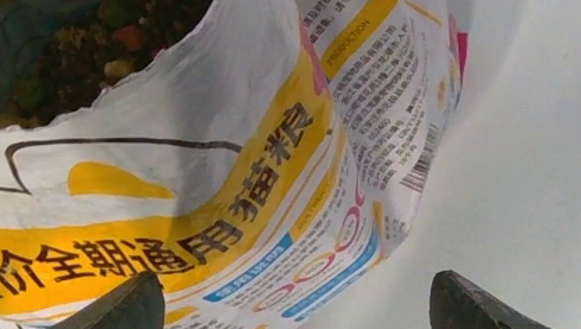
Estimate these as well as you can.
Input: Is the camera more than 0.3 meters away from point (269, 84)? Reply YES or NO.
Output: NO
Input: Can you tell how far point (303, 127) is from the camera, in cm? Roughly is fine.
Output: 16 centimeters
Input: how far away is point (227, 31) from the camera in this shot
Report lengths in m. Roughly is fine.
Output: 0.11 meters
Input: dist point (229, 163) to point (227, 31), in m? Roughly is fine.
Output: 0.03 meters
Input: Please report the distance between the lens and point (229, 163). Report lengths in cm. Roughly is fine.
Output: 14 centimeters
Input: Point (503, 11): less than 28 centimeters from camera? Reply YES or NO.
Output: NO
